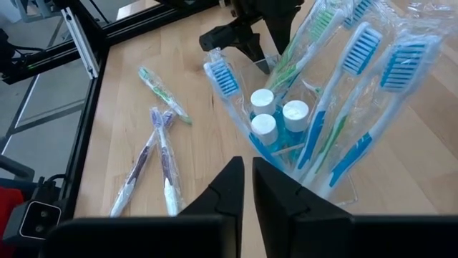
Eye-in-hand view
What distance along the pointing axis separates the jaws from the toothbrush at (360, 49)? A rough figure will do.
5 cm or so.
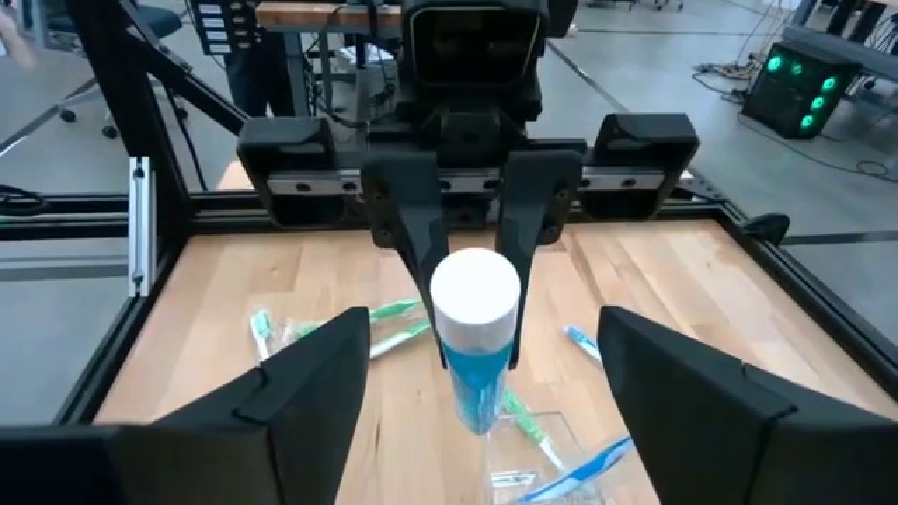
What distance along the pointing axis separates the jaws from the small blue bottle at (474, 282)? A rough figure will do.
1 cm or so.
